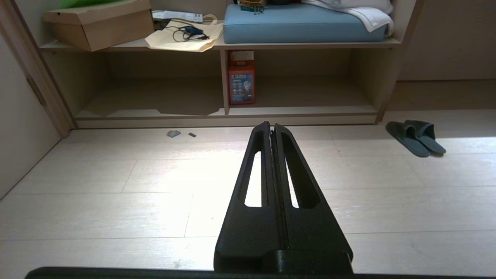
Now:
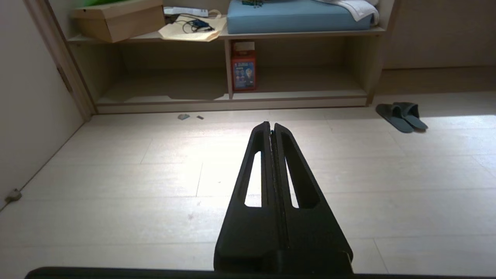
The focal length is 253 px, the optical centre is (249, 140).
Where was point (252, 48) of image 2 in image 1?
[251, 58]
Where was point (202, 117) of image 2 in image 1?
[194, 135]
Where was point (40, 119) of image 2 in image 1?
[3, 140]
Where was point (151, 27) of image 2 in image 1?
[137, 34]
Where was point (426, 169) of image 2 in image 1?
[448, 204]
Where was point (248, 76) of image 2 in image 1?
[247, 89]
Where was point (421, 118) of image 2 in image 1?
[437, 140]
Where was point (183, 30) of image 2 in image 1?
[173, 38]
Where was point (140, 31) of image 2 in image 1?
[125, 39]
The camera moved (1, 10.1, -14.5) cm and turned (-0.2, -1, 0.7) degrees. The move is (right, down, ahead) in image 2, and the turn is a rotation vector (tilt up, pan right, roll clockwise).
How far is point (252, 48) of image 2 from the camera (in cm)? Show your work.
In image 1: (251, 58)
Lens distortion: small
Corrected for the turn = (251, 58) rotated by (0.2, 1, -0.7) degrees = (254, 57)
Parallax in y = 57 - 48 = 9 px, too small to triangulate
Depth by eye ≈ 151.5 cm
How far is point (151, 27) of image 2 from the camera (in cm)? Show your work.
In image 1: (137, 34)
Lens distortion: small
Corrected for the turn = (137, 34) rotated by (0.2, 1, -0.7) degrees = (141, 35)
Parallax in x = 141 - 151 = -10 px
Pixels from centre = 141 - 249 = -108 px
Depth = (focal length * move right - pixels from centre * move ahead) / parallax = (253 * 1 - (-108) * (-14.5)) / (-10) = (253 - 1566) / (-10) = -1313 / (-10) = 131.3 cm
